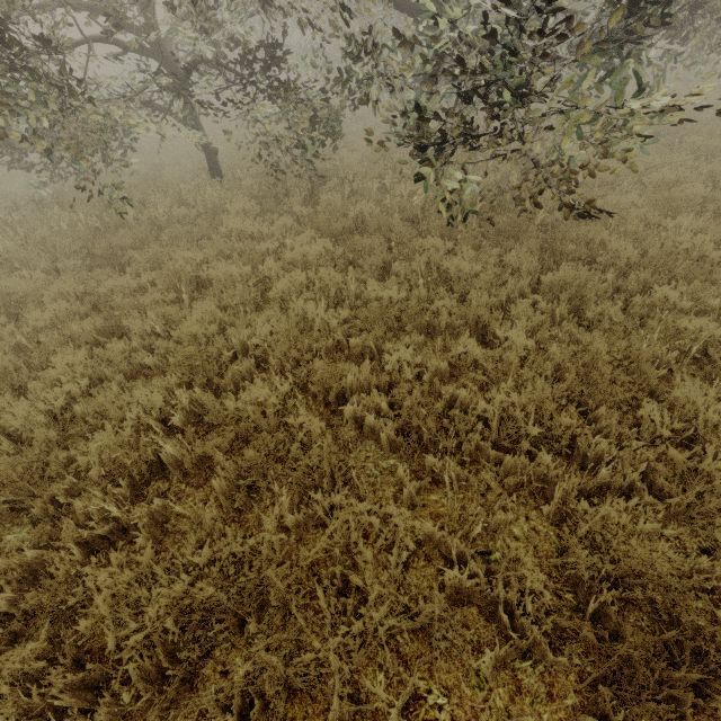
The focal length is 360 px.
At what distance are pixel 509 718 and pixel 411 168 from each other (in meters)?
9.96

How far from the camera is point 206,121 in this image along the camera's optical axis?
24.5 metres

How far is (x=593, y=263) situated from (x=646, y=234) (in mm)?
919

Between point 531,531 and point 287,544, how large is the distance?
1935mm

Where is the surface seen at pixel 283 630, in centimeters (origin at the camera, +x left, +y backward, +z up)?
(54, -253, -190)

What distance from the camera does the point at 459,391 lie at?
3730 millimetres

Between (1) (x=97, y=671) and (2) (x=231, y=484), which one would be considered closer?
(1) (x=97, y=671)

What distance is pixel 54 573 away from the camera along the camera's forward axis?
2.58 m

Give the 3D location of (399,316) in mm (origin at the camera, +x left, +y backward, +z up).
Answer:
(-543, -5035, 622)

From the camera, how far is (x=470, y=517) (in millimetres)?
2820

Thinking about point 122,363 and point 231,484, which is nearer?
point 231,484

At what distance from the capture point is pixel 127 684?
2.38 m

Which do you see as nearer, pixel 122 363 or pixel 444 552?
pixel 444 552

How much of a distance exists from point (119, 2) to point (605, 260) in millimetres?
9094

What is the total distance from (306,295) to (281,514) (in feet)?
10.3

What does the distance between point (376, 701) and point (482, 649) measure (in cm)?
74

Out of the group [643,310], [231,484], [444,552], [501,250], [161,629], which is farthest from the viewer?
[501,250]

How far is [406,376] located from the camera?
4.04 metres

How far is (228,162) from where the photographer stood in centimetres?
1317

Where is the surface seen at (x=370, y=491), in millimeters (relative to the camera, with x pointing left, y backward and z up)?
(-87, -3271, -1191)

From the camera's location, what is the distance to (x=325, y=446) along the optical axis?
2883mm

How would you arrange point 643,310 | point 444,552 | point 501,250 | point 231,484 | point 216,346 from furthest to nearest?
point 501,250 > point 643,310 > point 216,346 > point 231,484 > point 444,552
